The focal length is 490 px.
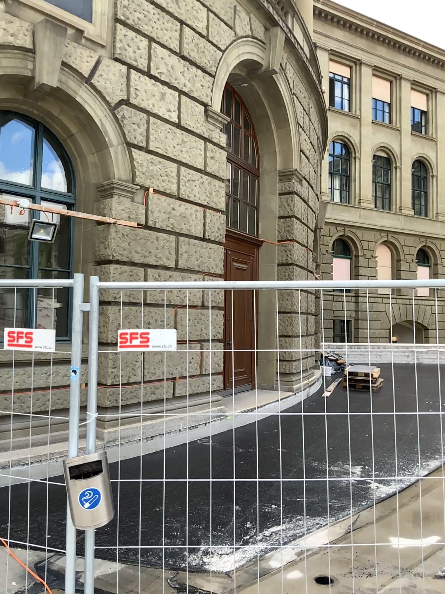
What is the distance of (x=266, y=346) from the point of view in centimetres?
231

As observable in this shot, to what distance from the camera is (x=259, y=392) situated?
2311mm

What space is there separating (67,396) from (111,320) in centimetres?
40

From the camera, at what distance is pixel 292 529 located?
402cm

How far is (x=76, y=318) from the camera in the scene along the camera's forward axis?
2.21 m

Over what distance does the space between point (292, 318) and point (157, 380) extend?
0.69m

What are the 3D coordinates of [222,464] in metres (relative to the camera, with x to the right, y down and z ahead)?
(0.00, 0.78, 2.29)

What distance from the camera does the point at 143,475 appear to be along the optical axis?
2.29 m

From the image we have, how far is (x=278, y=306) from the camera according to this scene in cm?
231

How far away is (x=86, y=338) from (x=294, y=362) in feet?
3.17

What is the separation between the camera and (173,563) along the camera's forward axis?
3.37m

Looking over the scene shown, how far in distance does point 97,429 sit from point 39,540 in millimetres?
1885

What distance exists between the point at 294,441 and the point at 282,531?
208 cm

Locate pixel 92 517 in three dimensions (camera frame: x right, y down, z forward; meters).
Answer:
(-0.54, 0.92, 2.06)

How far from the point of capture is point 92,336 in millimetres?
2221

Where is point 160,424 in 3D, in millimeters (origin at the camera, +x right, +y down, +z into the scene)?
(-292, 595, 2275)

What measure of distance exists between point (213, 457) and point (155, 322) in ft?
2.22

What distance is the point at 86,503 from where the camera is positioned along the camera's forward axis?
6.66ft
